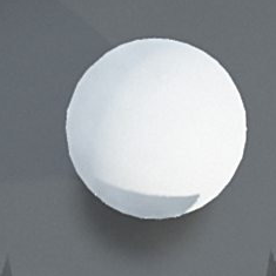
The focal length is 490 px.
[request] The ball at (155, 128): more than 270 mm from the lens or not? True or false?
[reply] false
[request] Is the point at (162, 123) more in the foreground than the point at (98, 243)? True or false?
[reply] true
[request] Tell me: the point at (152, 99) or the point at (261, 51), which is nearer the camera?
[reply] point at (152, 99)
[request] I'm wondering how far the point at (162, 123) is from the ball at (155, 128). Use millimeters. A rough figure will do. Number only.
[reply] 2
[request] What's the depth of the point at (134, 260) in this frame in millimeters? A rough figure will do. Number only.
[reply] 167
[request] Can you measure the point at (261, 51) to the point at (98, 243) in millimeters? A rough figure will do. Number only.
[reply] 108
